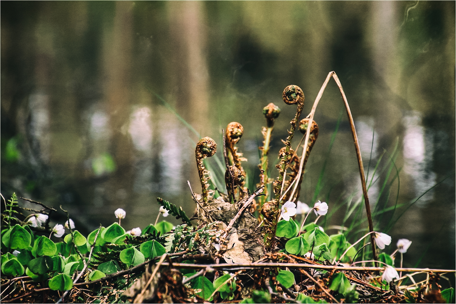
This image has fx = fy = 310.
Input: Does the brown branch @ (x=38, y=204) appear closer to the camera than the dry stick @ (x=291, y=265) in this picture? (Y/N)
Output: N
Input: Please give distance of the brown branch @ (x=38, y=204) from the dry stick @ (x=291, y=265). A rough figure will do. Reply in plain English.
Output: My estimate is 23 cm.
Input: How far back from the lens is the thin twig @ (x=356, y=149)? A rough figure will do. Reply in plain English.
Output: That's 30 cm.
